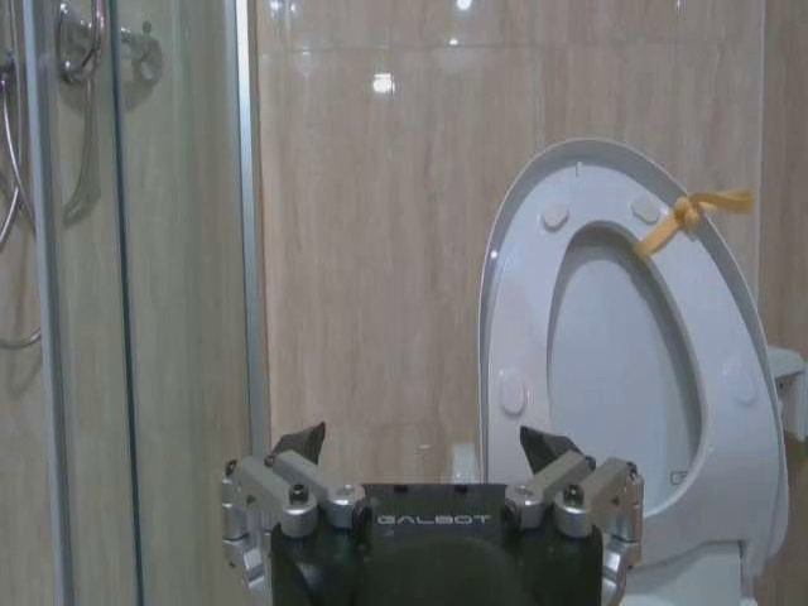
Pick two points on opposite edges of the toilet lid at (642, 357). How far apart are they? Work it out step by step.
Real size ≈ 37.4 cm
Opposite edges: (480, 360), (765, 355)
Size in pixels = √((765 - 480)² + (360 - 355)²) = 285 px
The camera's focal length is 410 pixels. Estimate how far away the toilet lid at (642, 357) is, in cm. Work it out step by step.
Depth = focal length × real size / size in pixels = 410 × 37.4 / 285 = 53.8 cm
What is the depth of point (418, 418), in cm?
84.4
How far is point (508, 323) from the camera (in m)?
0.558
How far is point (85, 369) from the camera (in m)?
0.435
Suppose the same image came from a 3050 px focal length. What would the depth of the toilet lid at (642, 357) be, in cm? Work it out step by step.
Depth = focal length × real size / size in pixels = 3050 × 37.4 / 285 = 400.2 cm
